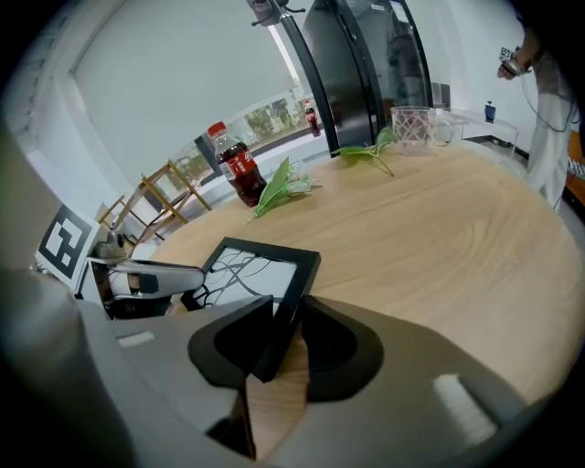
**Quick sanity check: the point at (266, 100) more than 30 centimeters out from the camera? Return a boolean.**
true

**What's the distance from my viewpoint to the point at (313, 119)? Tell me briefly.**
Looks like 70.4 centimeters.

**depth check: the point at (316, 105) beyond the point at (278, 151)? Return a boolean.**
false

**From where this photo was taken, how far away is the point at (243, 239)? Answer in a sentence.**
The depth is 17.6 centimeters.

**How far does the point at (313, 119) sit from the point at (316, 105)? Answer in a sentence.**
I get 34.8 centimeters.

